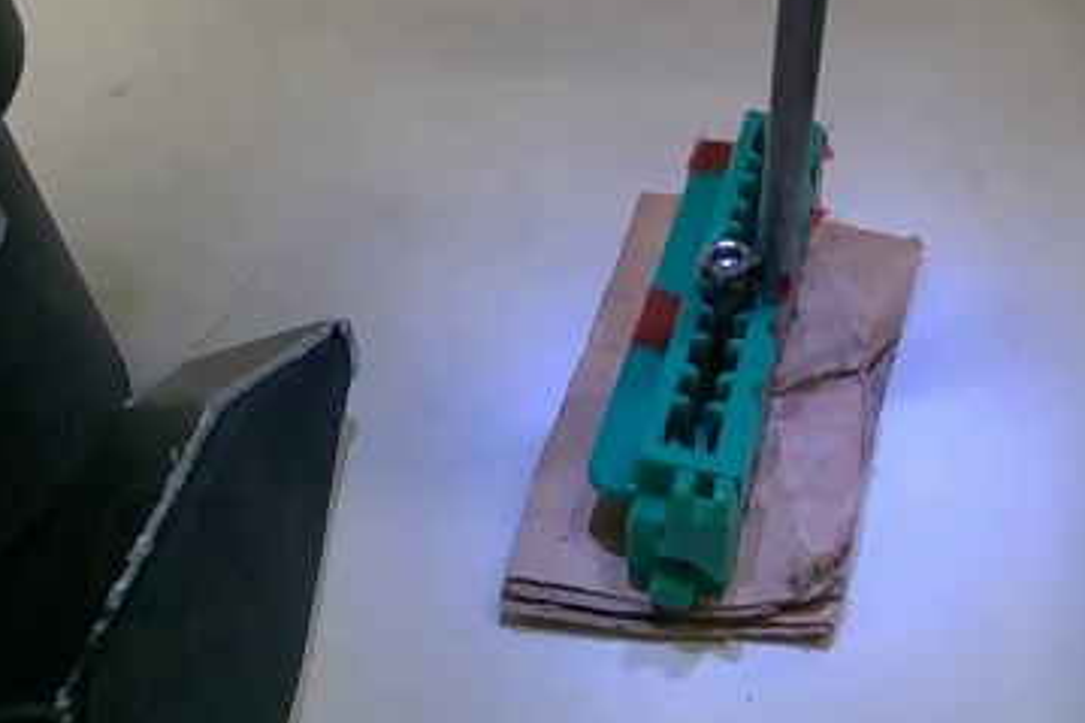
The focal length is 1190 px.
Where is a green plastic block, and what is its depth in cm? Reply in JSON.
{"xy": [681, 428], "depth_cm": 9.3}
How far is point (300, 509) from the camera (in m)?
0.091
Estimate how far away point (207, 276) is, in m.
0.121
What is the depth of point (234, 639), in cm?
7.6
